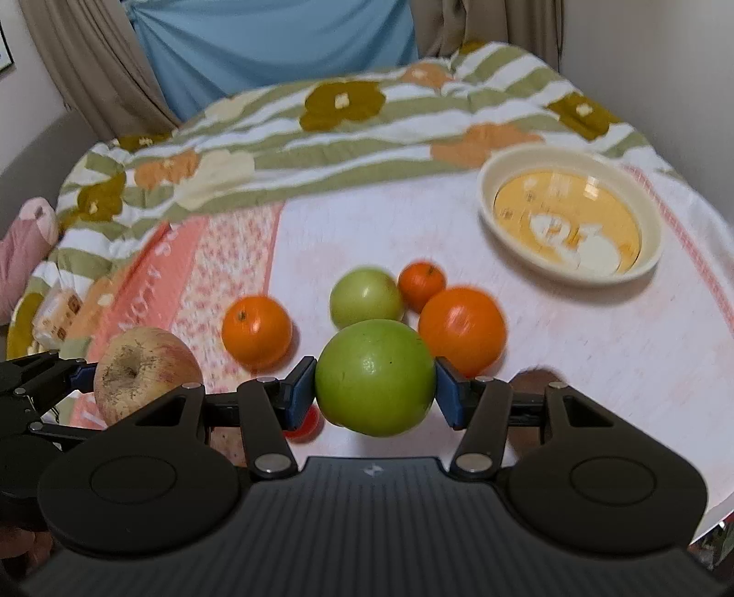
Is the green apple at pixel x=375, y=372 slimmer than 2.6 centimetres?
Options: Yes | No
No
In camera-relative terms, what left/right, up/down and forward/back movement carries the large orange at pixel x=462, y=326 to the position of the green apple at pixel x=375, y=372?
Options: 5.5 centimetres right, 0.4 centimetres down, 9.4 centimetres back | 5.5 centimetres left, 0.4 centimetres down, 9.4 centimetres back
5.5 centimetres left, 0.4 centimetres down, 9.4 centimetres back
